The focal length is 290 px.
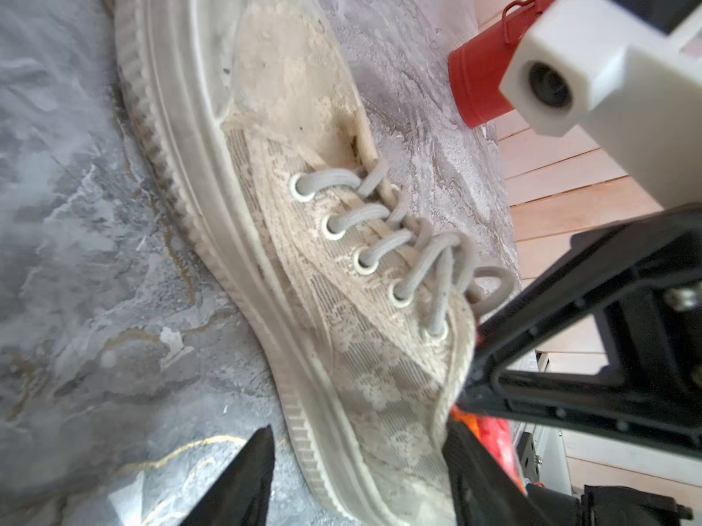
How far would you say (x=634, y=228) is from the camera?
8.4 cm

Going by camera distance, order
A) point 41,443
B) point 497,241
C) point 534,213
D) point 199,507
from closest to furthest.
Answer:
point 199,507
point 41,443
point 497,241
point 534,213

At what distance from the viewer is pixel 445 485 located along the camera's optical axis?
0.104m

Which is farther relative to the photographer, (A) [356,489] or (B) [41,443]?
(A) [356,489]

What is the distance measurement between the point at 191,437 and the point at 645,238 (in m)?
0.161

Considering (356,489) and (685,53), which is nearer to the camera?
(685,53)

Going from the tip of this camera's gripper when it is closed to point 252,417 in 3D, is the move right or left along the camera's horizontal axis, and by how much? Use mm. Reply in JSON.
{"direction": "left", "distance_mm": 47}

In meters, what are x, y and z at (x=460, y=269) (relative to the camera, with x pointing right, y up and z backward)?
(0.038, -0.002, -0.102)

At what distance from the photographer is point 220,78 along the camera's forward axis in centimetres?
9.4

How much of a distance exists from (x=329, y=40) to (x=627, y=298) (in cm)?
13.9

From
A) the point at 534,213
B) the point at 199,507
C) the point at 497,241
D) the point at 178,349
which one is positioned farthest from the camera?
the point at 534,213

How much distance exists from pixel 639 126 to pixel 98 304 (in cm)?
17.7

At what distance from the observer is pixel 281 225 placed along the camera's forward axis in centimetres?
9.5

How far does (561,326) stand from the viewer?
0.088 metres

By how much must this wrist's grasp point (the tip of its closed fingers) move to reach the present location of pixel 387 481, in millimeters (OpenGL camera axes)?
(11, -27, -19)

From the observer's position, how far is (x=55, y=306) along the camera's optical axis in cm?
9.3

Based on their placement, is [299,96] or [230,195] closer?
[230,195]

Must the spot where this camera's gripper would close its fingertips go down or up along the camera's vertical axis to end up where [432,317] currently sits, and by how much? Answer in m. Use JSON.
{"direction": "up", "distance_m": 0.036}

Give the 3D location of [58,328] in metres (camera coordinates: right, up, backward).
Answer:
(-0.089, -0.019, -0.093)

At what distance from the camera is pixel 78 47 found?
0.106 m

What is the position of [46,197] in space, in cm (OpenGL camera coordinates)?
(-9.4, 1.9, -9.5)

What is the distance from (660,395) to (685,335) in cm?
1.9

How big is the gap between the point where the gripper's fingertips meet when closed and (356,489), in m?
0.045

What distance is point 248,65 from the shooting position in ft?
0.334

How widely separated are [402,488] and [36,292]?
136 mm

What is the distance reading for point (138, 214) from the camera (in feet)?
0.366

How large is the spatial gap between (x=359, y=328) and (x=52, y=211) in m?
0.102
